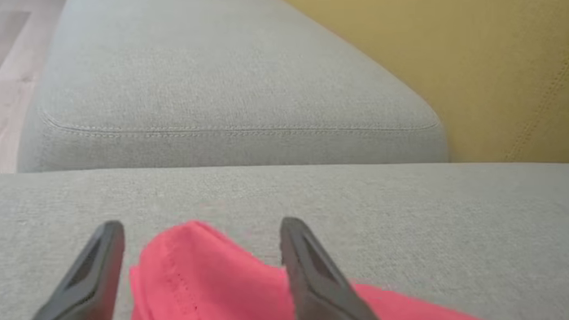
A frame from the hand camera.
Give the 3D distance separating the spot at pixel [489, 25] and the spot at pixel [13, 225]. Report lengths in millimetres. 625 mm
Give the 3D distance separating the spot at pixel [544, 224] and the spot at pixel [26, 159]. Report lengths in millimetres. 483 mm
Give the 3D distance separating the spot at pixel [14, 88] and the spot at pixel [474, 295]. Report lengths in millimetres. 1374 mm
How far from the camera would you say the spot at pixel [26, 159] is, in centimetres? 40.5 cm
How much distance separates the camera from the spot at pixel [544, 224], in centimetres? 31.7 cm
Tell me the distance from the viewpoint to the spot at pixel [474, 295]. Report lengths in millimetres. 231 mm
